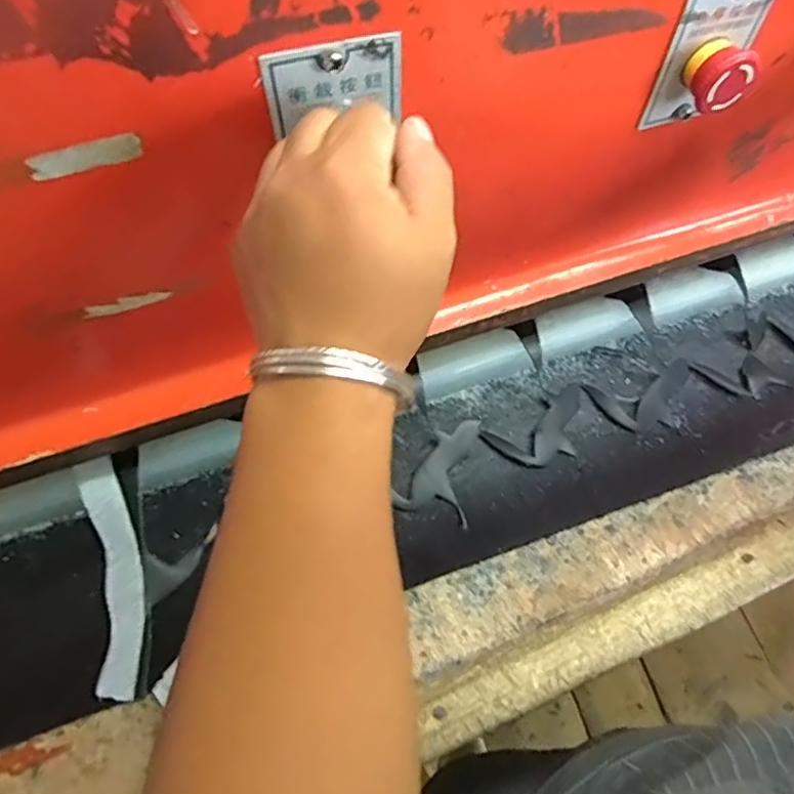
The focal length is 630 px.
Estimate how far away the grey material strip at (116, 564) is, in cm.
41.2
